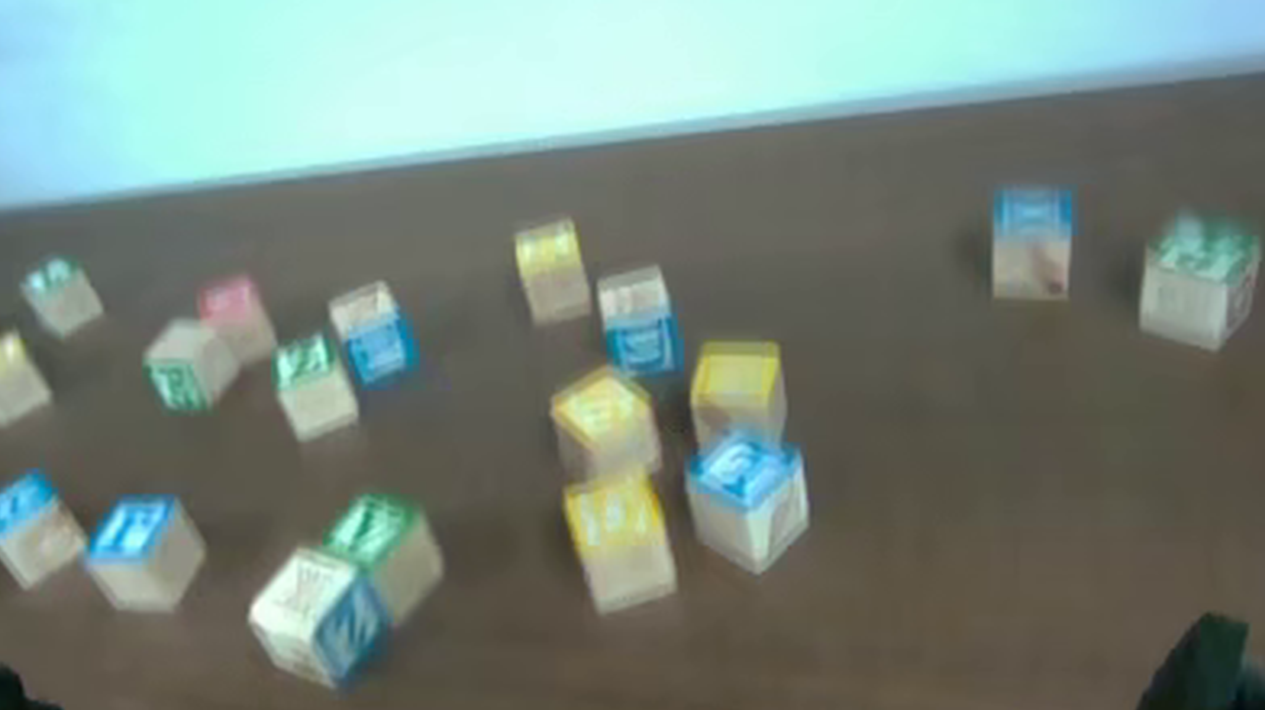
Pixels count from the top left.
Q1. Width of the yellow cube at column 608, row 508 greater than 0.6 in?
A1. Yes

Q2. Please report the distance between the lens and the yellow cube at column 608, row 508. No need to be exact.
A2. 14 in

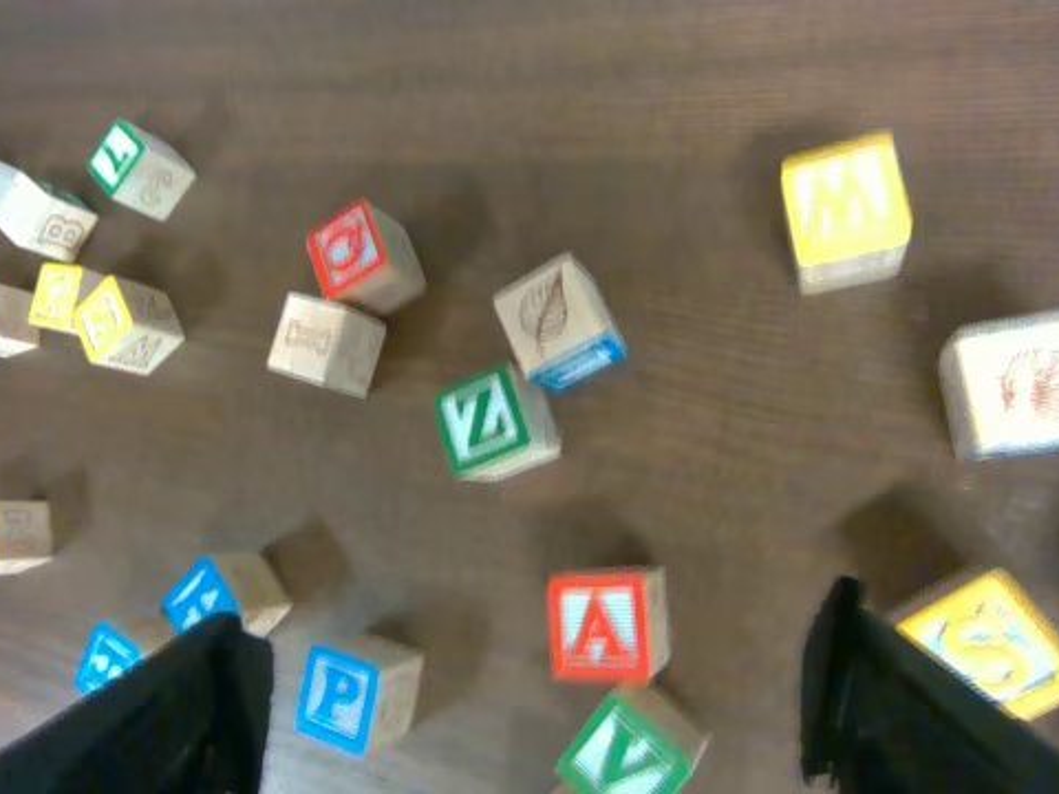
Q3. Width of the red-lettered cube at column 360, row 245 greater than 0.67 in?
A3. Yes

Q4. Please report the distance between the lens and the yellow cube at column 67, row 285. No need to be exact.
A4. 13 in

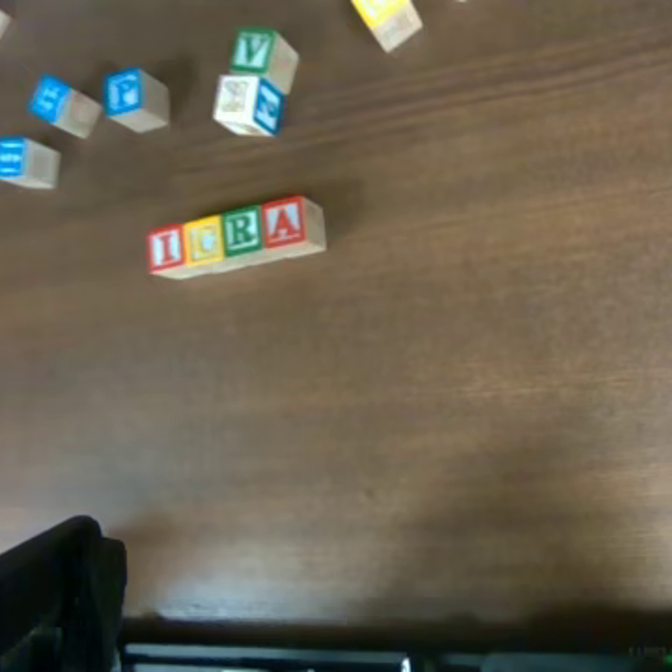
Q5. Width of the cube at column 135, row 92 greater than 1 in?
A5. Yes

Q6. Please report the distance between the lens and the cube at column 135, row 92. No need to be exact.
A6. 17 in

